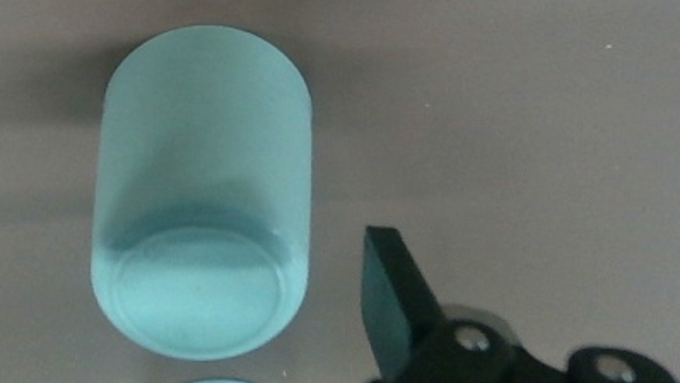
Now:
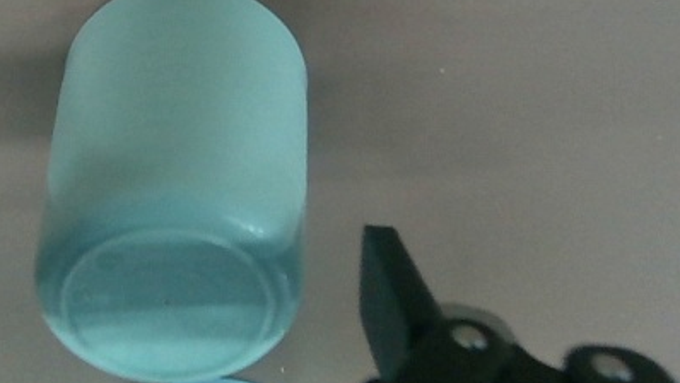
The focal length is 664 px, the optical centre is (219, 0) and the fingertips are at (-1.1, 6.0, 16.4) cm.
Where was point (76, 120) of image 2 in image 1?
[119, 143]
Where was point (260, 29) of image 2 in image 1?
[273, 69]
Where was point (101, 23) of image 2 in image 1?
[139, 61]
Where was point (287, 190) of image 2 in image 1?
[296, 200]
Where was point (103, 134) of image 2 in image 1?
[143, 154]
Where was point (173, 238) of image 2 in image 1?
[204, 236]
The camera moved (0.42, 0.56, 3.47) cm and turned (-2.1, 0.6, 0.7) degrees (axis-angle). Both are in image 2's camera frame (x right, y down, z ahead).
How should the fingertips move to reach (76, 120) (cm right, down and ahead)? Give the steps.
Match in image 1: (119, 143)
Lens distortion: small
With the camera's turn undone = (119, 143) rotated by (2.1, -0.6, -0.7) degrees = (114, 119)
Disparity in x = 114 - 76 = 38 px
Pixels from centre = 114 - 219 = -105 px
Depth = (focal length * move right - pixels from centre * move ahead) / disparity = (664 * 0.42 - (-105) * 3.47) / 38 = (278.88 - (-364.35)) / 38 = 643.23 / 38 = 16.9 cm
Right of the camera = (x - centre x) * depth / focal length = (76 - 219) * 16.9 / 664 = -3.6 cm
Down from the camera = (y - centre y) * depth / focal length = (120 - 0) * 16.9 / 664 = 3.1 cm
Offset = (right, down, depth) - fingertips = (-3.6, 3.1, 16.9) - (-1.1, 6.0, 16.4) = (-2.5, -2.9, 0.5) cm
Would the fingertips close on that exact spot? no
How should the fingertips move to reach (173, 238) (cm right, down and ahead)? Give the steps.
Match in image 1: (204, 236)
Lens distortion: small
With the camera's turn undone = (204, 236) rotated by (2.1, -0.6, -0.7) degrees = (200, 209)
Disparity in y = 209 - 238 = -29 px
Pixels from centre = 209 - 0 = 209 px
Depth = (focal length * move down - pixels from centre * move ahead) / disparity = (664 * 0.56 - 209 * 3.47) / (-29) = (371.84 - 725.23) / (-29) = -353.39 / (-29) = 12.2 cm
Right of the camera = (x - centre x) * depth / focal length = (173 - 219) * 12.2 / 664 = -0.8 cm
Down from the camera = (y - centre y) * depth / focal length = (238 - 0) * 12.2 / 664 = 4.4 cm
Offset = (right, down, depth) - fingertips = (-0.8, 4.4, 12.2) - (-1.1, 6.0, 16.4) = (0.3, -1.6, -4.2) cm
Would the fingertips close on that exact spot? no
